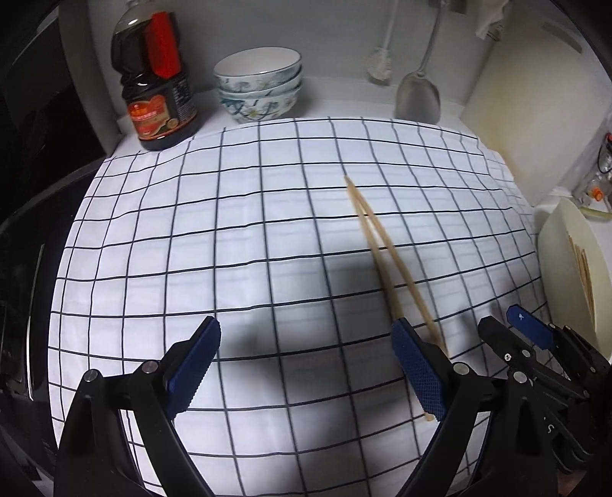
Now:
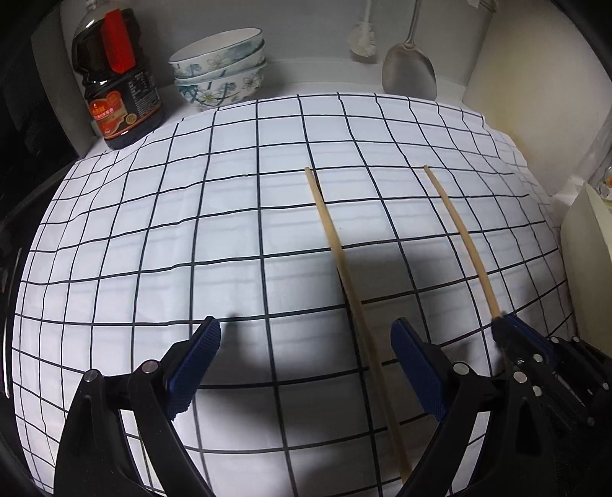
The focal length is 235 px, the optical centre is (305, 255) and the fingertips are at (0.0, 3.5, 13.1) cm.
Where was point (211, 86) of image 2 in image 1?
[257, 104]
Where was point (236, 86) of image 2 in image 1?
[278, 106]
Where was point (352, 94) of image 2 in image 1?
[374, 119]
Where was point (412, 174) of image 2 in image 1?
[421, 192]
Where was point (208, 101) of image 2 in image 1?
[251, 115]
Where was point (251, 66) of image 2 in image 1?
[292, 88]
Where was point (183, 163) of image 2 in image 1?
[236, 172]
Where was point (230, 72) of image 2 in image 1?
[275, 93]
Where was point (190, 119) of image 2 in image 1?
[234, 130]
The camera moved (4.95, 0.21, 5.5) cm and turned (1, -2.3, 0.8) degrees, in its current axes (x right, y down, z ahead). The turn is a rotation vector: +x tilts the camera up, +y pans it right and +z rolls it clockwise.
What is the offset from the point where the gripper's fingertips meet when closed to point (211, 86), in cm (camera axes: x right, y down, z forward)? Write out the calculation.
Same point in image 1: (257, 104)
Lens distortion: too large to triangulate
Depth by eye ≈ 19.1 cm
Right of the camera ≈ -10.2 cm
Down from the camera ≈ -18.3 cm
Offset = (right, down, depth) - fingertips = (-10.2, -18.3, 19.1) - (0.0, 3.5, 13.1) = (-10.2, -21.8, 6.0) cm
Would the fingertips close on that exact spot? no
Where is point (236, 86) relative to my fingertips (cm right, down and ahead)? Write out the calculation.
Same point in image 1: (278, 106)
Lens distortion: too large to triangulate
Depth by eye ≈ 20.4 cm
Right of the camera ≈ -7.8 cm
Down from the camera ≈ -18.8 cm
Offset = (right, down, depth) - fingertips = (-7.8, -18.8, 20.4) - (0.0, 3.5, 13.1) = (-7.8, -22.3, 7.3) cm
Would the fingertips close on that exact spot? no
